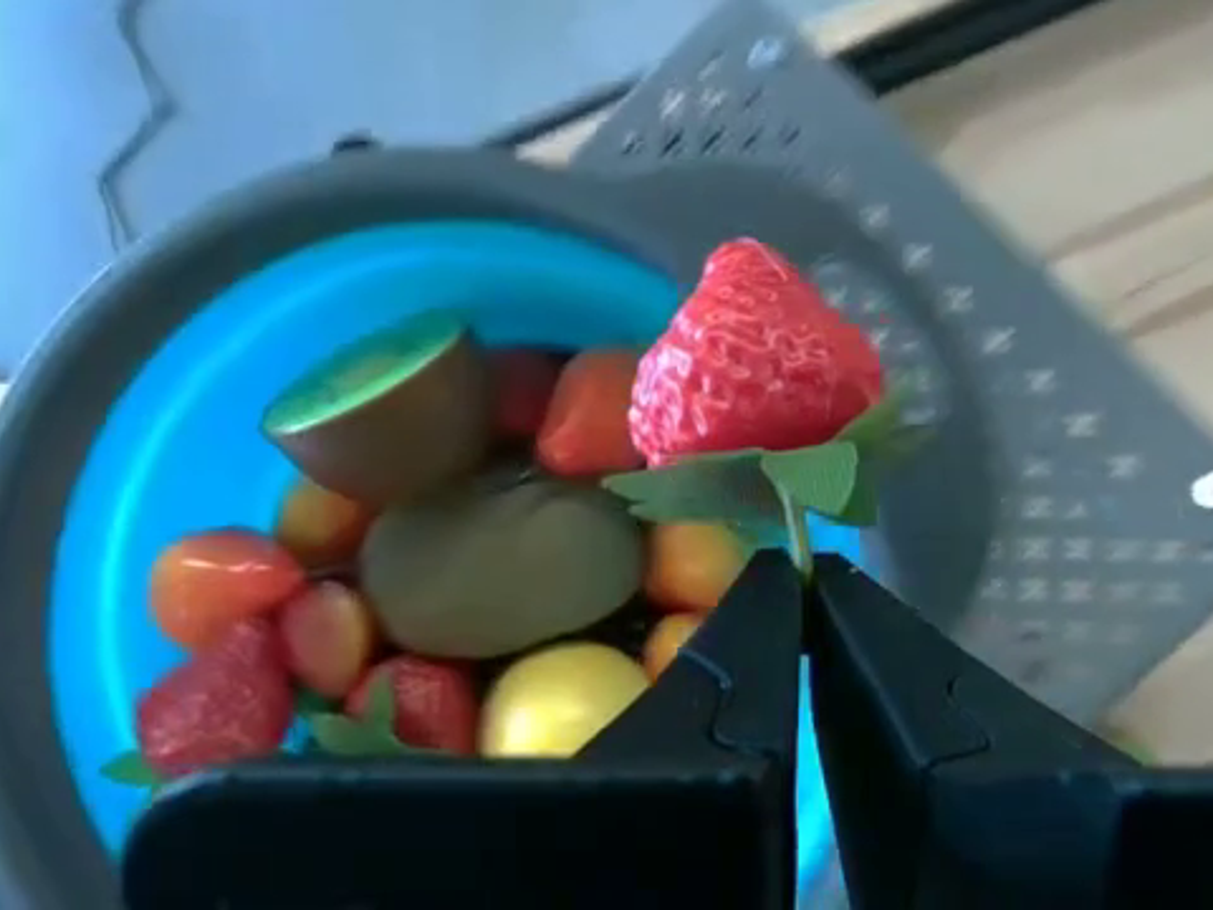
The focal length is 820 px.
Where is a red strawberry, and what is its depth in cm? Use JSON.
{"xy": [759, 370], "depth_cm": 9.5}
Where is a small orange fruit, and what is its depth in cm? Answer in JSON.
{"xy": [698, 552], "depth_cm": 20.4}
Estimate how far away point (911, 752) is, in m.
0.061
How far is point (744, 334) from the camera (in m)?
0.097
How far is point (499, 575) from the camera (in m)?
0.188
